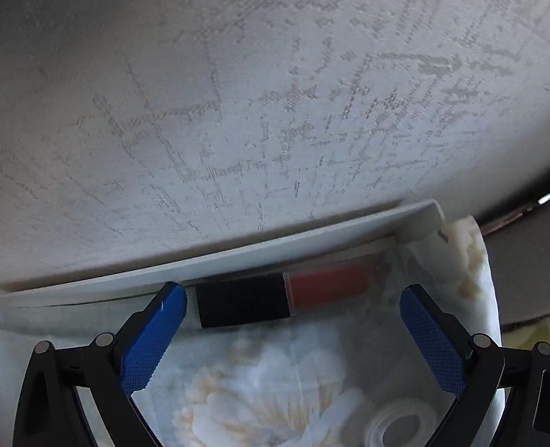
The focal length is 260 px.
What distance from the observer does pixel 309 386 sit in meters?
0.117

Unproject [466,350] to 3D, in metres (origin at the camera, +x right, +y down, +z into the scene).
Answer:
(0.060, 0.041, 0.059)

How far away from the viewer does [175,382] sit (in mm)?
118

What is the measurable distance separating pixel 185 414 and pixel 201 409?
11 millimetres

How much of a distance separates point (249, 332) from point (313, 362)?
0.123 ft

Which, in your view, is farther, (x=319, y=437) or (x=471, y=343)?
(x=319, y=437)

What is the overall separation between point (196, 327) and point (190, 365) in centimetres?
2.3

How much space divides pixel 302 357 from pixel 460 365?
0.276 feet

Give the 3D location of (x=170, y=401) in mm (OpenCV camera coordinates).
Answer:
(-61, 99, 113)

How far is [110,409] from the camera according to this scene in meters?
0.042

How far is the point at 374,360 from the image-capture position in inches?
4.77

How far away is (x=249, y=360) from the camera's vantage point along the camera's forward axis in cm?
12.1

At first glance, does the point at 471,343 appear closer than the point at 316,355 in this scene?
Yes

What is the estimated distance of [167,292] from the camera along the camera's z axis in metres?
0.102

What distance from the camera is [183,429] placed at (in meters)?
0.104

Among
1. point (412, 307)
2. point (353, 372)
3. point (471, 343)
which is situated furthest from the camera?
point (353, 372)

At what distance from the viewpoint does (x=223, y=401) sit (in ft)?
0.371

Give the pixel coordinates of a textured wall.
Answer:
(252,101)
